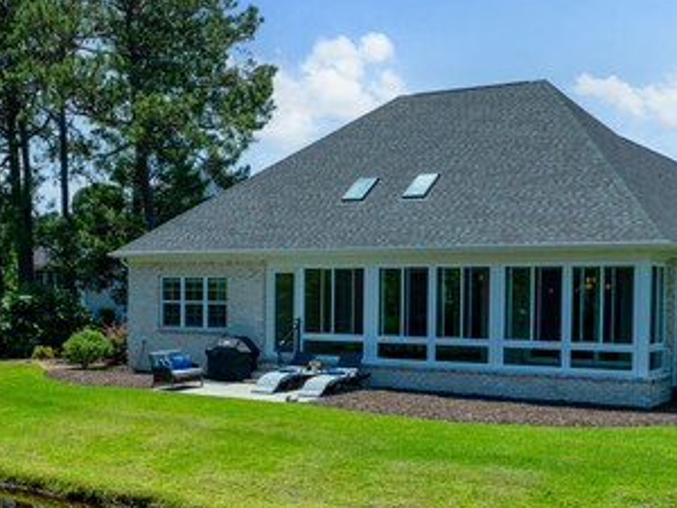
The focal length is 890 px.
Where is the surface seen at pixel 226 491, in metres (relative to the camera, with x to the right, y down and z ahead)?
(-1.81, 3.85, 14.11)

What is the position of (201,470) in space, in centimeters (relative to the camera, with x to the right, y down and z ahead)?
(-237, 376, 1505)

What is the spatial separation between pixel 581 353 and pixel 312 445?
25.6 feet

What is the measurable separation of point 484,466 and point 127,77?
2853cm

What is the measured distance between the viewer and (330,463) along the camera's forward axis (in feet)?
49.0

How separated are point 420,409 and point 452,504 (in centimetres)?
634

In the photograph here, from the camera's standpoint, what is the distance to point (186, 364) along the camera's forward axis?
23.6 meters

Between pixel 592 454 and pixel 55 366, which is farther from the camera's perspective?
pixel 55 366

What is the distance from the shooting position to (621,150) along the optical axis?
27440mm

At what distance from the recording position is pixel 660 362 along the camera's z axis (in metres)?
21.1

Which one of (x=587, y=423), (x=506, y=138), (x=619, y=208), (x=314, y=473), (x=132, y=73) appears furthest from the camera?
(x=132, y=73)

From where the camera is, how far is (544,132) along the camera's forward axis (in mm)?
25619

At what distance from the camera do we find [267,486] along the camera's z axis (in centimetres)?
1424

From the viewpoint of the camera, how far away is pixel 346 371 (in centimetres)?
2215

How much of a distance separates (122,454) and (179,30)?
27.1 meters

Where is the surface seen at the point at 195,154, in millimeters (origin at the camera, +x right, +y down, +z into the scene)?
(-6103, -4173, 37869)

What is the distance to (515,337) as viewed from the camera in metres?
21.6

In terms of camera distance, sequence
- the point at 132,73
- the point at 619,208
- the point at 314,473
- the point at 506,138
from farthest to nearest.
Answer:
the point at 132,73
the point at 506,138
the point at 619,208
the point at 314,473

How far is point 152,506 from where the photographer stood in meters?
13.7

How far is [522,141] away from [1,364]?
18.5m

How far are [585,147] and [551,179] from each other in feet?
5.18

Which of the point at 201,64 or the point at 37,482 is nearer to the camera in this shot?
the point at 37,482

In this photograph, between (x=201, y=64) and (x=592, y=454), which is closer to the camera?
(x=592, y=454)
